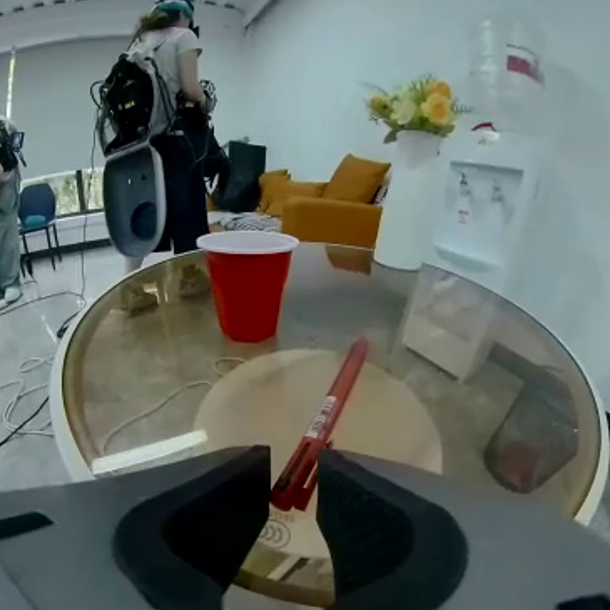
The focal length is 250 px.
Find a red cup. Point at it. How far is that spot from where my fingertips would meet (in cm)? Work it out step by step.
Where the fingertips would meet: at (278, 445), depth: about 10.7 cm
Red cup: at (248, 288), depth: about 18.0 cm
Forward = object depth - fingertip depth = 18.0 - 10.7 = 7.3 cm
Right of the fingertips: about -2.6 cm
Down from the fingertips: about -8.0 cm
Total distance = sqrt(forward^2 + right^2 + down^2) = sqrt(7.3^2 + (-2.6)^2 + (-8.0)^2) = 11.1 cm
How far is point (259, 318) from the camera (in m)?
0.20
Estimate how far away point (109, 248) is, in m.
2.45
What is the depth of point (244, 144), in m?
2.19
